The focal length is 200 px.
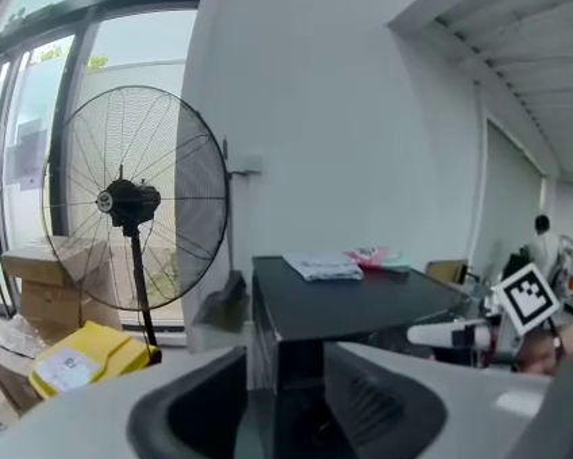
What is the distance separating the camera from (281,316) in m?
0.377

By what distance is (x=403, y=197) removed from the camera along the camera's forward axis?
122.3 centimetres

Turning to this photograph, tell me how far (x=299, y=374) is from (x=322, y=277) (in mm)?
292

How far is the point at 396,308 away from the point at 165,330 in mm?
1488

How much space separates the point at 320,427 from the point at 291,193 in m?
0.928

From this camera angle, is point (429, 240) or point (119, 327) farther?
point (429, 240)

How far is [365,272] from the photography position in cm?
65.0

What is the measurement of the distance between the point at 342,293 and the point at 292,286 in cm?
13.0

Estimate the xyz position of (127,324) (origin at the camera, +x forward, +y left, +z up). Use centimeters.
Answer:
(112.4, 112.9, -66.4)

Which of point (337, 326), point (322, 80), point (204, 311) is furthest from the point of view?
point (322, 80)

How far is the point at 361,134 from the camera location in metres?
1.067

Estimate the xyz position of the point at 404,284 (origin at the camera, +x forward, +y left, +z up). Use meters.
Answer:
(0.559, -0.360, -0.161)

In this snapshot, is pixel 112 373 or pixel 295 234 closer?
pixel 112 373

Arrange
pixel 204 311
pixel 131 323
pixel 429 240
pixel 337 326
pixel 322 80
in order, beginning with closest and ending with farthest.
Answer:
pixel 337 326 < pixel 204 311 < pixel 322 80 < pixel 131 323 < pixel 429 240

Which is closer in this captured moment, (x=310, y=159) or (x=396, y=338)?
(x=396, y=338)

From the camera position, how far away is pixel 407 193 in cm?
122.8

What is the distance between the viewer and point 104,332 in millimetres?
557

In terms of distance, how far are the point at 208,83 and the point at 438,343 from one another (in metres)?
1.169

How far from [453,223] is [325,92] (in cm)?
142.0

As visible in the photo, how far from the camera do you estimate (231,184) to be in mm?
932

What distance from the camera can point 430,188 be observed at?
50.60 inches

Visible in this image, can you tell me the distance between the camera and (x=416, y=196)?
1257 mm

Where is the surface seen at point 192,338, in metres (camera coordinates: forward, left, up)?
(0.961, 0.514, -0.594)
